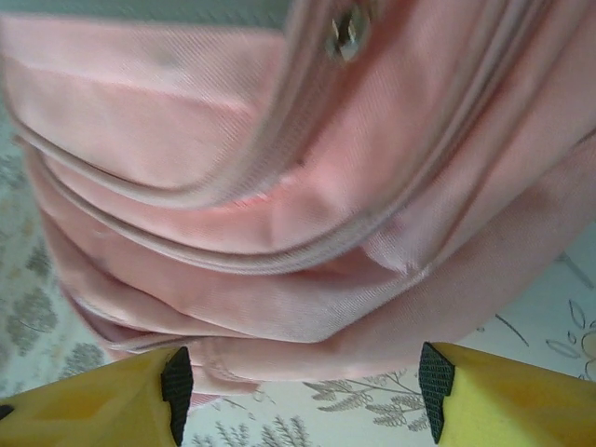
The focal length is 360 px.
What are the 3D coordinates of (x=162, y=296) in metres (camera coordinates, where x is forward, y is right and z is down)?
(0.151, -0.058, 0.031)

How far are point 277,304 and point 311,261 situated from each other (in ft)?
0.08

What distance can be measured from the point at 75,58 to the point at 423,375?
0.451ft

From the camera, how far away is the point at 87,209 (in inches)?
6.72

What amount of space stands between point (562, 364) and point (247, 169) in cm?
14.2

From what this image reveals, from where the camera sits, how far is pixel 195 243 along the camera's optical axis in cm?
13.4

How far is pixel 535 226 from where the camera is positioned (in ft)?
0.43

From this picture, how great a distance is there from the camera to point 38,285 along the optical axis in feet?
1.02

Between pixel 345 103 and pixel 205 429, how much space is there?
201 millimetres

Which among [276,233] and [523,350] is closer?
[276,233]

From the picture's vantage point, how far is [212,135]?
0.325ft

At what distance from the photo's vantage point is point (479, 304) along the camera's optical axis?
0.14 metres

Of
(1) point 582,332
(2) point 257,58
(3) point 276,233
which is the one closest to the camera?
(2) point 257,58

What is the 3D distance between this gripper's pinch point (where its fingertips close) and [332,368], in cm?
5.3

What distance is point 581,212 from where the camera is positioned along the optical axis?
0.13 metres

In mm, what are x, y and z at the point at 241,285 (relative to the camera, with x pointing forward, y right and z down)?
(136, -22, 23)

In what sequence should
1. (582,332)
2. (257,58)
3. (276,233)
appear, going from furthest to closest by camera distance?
(582,332) > (276,233) > (257,58)

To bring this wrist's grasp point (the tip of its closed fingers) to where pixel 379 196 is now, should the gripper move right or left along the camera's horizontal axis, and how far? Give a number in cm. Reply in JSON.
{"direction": "right", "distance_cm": 2.1}

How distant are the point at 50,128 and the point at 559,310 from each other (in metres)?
0.21

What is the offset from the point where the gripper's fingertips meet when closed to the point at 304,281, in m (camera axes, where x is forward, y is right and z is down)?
(0.033, 0.000, -0.015)

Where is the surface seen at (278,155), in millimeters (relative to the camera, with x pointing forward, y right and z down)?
(99, -6, -18)

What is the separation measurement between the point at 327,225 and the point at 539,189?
0.08 meters

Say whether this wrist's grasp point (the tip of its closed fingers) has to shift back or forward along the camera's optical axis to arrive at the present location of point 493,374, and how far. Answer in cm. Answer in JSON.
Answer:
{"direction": "back", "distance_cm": 2.2}

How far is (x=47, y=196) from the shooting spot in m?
0.20

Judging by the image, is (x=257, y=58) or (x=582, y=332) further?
(x=582, y=332)

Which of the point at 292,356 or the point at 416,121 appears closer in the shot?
the point at 416,121

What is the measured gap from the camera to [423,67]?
91mm
